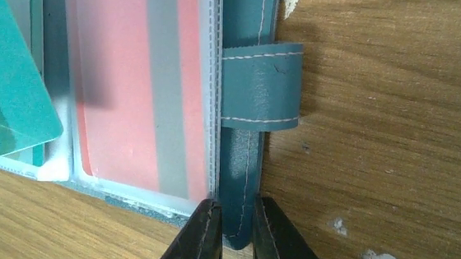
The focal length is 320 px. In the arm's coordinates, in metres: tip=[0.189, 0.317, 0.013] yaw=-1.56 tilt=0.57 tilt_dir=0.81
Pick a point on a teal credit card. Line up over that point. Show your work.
Teal credit card: at (15, 117)
Spot straight below the gripper: (238, 217)
Offset right in the image ~ -0.058 m
Offset up in the image ~ 0.031 m
Image right, in the arm's axes = (cos(yaw), sin(yaw)) = (cos(-1.56), sin(-1.56)) = (0.011, -1.000)
Image up, in the arm's axes = (-sin(yaw), cos(yaw)) = (1.000, 0.011)
Move = offset right * image right + offset up * image up = -0.058 * (0.011, -1.000) + 0.031 * (1.000, 0.011) = (0.030, 0.058) m
Target = tip + move = (0.189, 0.317) + (0.030, 0.058) = (0.219, 0.375) m
Distance to move = sqrt(0.030**2 + 0.058**2) = 0.065 m
Already lined up (within 0.02 m)? 0.065 >= 0.02, so no
